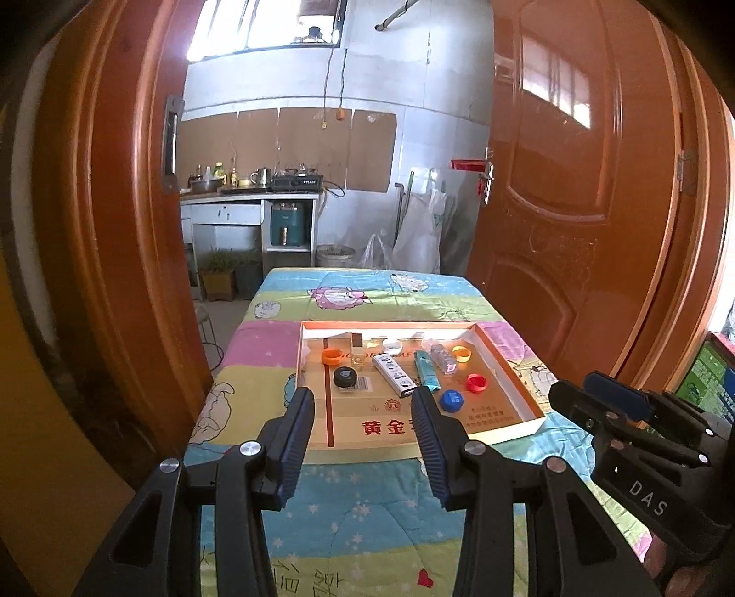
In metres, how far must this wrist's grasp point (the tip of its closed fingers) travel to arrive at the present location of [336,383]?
0.23

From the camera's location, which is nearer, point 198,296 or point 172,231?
point 172,231

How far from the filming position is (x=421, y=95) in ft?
5.38

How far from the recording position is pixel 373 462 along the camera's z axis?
10.49 inches

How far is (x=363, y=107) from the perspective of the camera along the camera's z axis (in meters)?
1.68

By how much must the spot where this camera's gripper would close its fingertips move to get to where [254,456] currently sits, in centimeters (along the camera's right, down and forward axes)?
(-3.3, 0.6, -5.7)

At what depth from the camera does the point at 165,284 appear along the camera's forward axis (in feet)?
0.72

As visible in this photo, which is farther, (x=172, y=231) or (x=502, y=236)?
(x=502, y=236)

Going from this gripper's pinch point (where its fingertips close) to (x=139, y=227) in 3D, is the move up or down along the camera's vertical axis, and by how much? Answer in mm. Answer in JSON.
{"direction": "up", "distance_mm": 114}

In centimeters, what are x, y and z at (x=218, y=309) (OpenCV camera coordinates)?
(-98.3, -7.6, 171.9)

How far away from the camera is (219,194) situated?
4.734 feet

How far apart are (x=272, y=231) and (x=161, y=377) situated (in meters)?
1.67

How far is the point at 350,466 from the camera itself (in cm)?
26.0

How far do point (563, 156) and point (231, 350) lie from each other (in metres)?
0.95

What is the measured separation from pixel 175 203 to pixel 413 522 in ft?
1.27

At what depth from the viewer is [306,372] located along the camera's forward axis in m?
0.37

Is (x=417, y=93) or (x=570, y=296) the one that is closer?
(x=570, y=296)

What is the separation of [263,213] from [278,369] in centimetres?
148.1

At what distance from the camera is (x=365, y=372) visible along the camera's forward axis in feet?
1.24

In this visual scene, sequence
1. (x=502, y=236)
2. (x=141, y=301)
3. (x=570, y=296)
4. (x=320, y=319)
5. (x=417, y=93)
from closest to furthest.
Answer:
(x=141, y=301) < (x=320, y=319) < (x=570, y=296) < (x=502, y=236) < (x=417, y=93)

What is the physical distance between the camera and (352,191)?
2002 mm

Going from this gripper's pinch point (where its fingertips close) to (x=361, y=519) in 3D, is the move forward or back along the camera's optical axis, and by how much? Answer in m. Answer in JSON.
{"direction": "forward", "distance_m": 0.080}

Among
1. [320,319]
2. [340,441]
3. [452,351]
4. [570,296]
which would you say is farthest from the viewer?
[570,296]

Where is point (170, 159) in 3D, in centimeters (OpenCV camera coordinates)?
(-18.7, -15.6, 18.9)

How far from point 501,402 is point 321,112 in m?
2.19

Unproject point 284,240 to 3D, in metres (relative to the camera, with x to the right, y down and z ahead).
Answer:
(-0.530, -0.530, 1.753)

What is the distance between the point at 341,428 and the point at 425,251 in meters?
1.37
